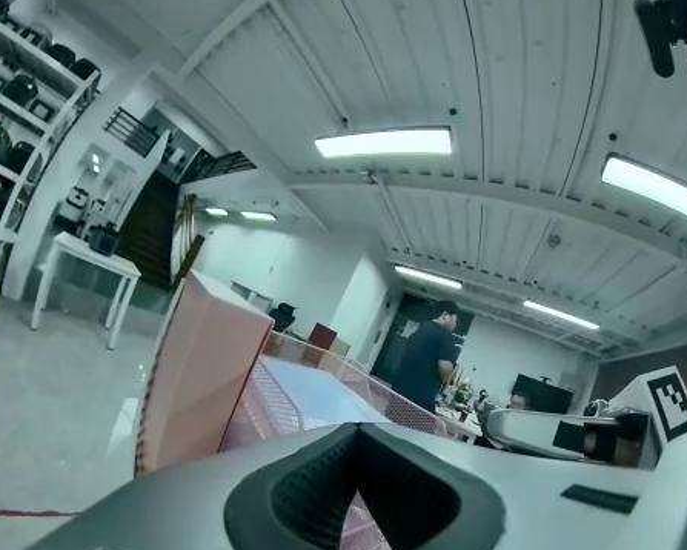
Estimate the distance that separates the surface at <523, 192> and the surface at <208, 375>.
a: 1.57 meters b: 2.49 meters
b

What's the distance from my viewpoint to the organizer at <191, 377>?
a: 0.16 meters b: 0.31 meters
a

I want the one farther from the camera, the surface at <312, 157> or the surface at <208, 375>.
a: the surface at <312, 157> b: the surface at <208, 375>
a

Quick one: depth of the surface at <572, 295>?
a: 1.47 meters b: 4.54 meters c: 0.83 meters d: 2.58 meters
d

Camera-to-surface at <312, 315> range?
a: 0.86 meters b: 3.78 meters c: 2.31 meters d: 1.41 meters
b

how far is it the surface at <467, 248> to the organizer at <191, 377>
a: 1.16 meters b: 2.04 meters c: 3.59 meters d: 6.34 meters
c

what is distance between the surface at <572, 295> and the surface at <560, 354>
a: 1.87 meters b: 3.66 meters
a

